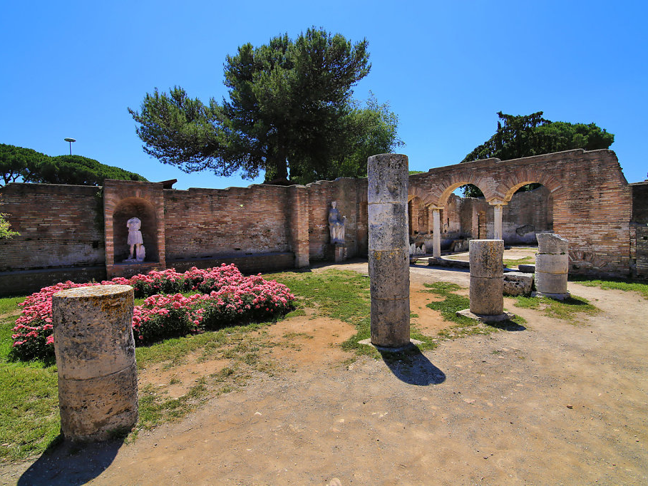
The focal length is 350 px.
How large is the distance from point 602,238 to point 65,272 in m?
16.6

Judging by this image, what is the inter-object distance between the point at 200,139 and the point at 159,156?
2807mm

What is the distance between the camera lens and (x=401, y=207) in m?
5.36

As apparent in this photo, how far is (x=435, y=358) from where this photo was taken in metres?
5.11

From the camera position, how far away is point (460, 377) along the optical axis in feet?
14.8

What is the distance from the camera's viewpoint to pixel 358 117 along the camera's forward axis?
21.9m

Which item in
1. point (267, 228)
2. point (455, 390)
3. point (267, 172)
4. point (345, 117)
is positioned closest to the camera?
point (455, 390)

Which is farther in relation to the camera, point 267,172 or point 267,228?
point 267,172

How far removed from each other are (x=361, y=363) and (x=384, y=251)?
5.59 ft

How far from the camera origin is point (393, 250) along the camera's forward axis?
5.38 m

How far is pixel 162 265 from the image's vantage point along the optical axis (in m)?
11.6

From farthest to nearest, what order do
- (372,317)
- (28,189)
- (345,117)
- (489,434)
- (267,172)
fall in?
(267,172), (345,117), (28,189), (372,317), (489,434)

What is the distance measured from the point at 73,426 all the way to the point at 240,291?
4272 mm

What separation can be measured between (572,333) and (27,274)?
13.2 meters

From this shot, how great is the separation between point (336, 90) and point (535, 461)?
20.1 metres

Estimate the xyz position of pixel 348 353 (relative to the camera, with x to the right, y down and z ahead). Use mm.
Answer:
(381, 1701, 5414)

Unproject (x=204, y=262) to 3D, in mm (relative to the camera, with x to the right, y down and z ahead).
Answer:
(-4224, 691, 12531)

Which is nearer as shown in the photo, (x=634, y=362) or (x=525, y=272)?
(x=634, y=362)

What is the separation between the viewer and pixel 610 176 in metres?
10.9

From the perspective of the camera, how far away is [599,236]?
443 inches

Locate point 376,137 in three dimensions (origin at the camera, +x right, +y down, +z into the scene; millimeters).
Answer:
(4357, -8750, 29049)

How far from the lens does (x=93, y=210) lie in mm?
11227
